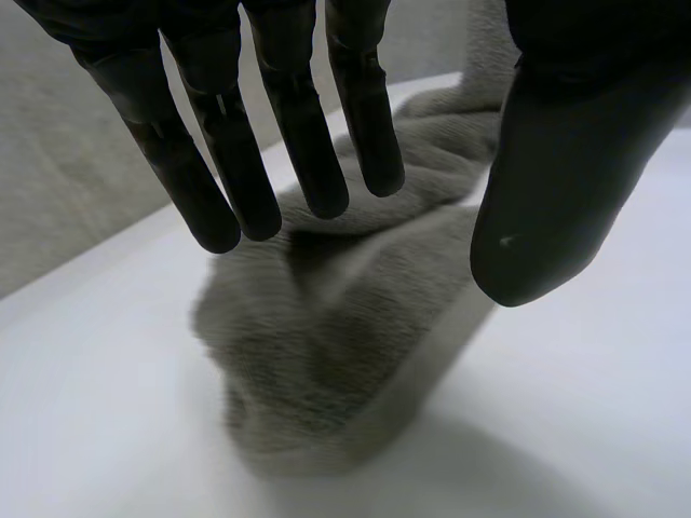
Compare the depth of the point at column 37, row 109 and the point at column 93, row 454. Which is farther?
the point at column 37, row 109
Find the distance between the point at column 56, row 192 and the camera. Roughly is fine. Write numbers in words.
twenty-four inches
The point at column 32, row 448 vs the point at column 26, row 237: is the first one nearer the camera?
yes
